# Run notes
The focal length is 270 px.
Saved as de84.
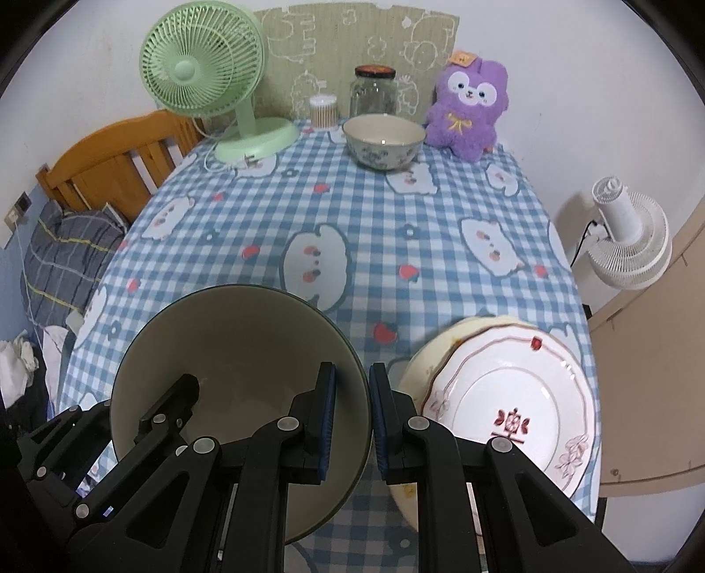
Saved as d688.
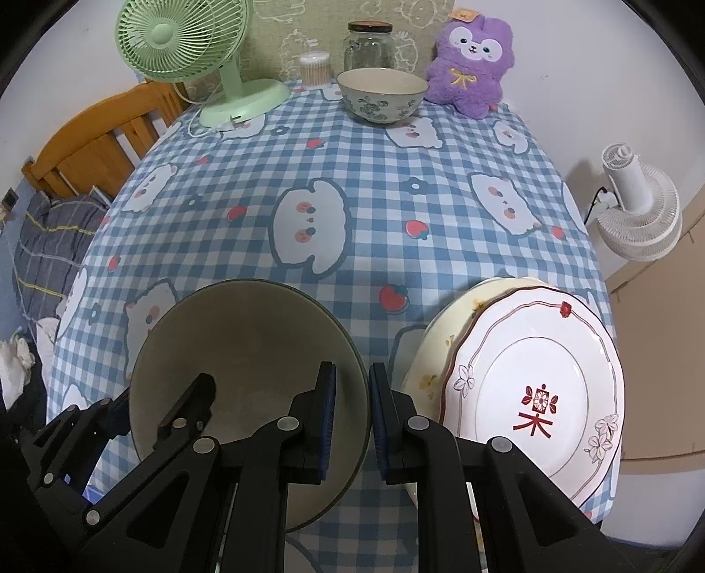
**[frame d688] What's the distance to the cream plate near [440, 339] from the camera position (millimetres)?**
about 164 millimetres

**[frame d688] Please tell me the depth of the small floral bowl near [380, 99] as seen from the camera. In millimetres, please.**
about 257 millimetres

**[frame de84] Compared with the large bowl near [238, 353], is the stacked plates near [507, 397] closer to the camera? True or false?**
false

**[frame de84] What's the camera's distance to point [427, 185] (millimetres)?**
about 375 millimetres

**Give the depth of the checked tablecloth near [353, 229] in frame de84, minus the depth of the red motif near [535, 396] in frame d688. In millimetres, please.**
166 millimetres

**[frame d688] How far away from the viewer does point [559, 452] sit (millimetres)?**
about 139 millimetres

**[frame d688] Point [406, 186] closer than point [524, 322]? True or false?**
false

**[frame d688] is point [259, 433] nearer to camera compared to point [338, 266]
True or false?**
true

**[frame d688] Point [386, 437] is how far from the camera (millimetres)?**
about 73 millimetres

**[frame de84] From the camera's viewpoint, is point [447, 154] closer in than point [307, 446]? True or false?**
false

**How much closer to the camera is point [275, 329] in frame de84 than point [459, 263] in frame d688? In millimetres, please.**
93 millimetres

